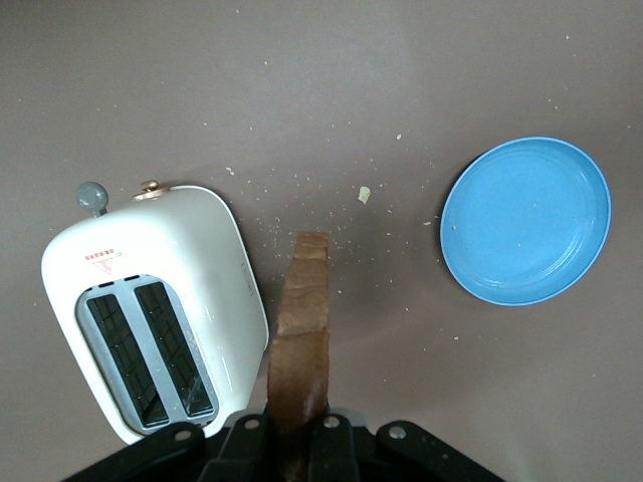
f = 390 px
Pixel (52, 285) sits 12.1 inches from the camera.
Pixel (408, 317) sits 19.7 inches from the camera.
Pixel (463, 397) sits 21.0 inches from the camera.
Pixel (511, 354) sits 20.3 inches from the camera.
